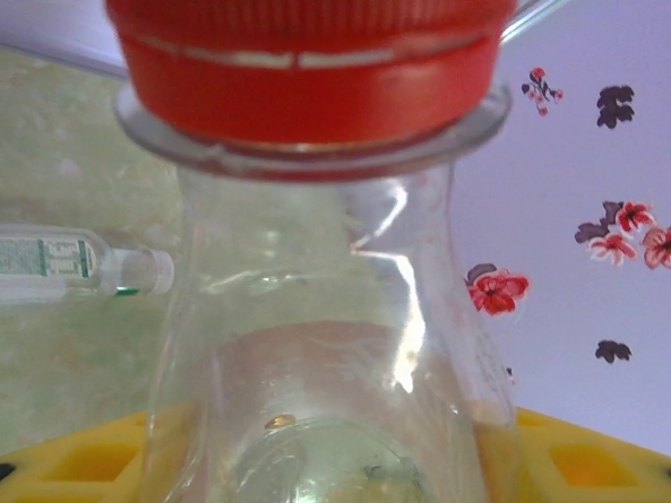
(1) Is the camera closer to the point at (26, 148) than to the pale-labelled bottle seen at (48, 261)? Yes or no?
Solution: No
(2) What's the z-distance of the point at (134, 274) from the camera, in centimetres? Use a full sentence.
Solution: Looking through the camera, the point at (134, 274) is about 36 cm away.
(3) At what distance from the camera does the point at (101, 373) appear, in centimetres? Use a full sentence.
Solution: In camera coordinates, the point at (101, 373) has a depth of 36 cm.
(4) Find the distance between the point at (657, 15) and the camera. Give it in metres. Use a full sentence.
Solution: The distance between the lens and the point at (657, 15) is 0.57 m.
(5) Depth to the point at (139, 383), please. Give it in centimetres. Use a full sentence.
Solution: Along the camera's viewing axis, the point at (139, 383) is 38 cm out.
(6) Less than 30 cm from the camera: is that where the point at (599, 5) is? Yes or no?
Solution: No
